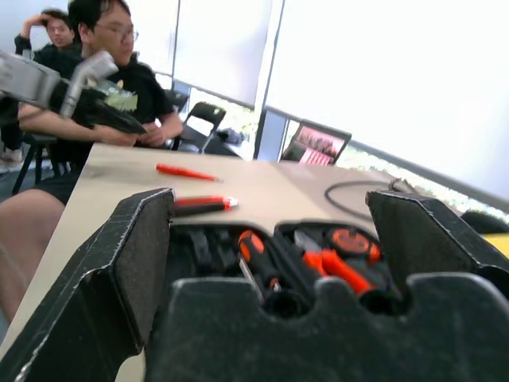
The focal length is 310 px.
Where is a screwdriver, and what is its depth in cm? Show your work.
Location: (251, 247)
Endpoints: (249, 267), (268, 257)
Apparent span = √((268 − 249)² + (267 − 257)²) = 21 px
True span ≈ 2.2 cm
Depth = focal length × true span / apparent span = 310 × 2.2 / 21 = 32.5 cm
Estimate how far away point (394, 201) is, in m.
0.09
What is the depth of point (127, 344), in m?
0.07
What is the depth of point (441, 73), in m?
0.84
